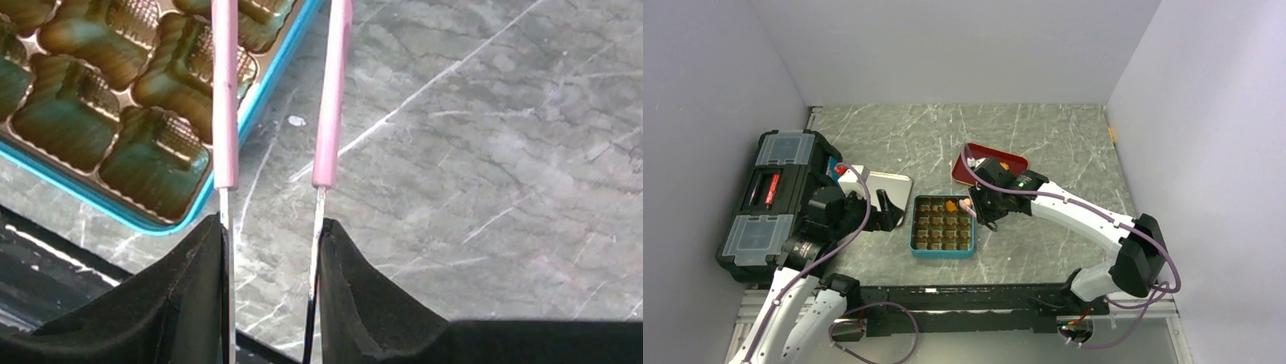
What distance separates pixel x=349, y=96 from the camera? 25.4 cm
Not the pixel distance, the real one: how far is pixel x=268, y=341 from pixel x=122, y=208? 13.5 cm
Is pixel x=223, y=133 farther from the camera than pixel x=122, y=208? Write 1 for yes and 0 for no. 0
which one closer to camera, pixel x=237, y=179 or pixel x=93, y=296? pixel x=237, y=179
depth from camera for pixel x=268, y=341 32.2 cm
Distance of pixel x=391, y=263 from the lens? 29.0 cm
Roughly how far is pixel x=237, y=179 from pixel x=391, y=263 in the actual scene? 17.0 cm
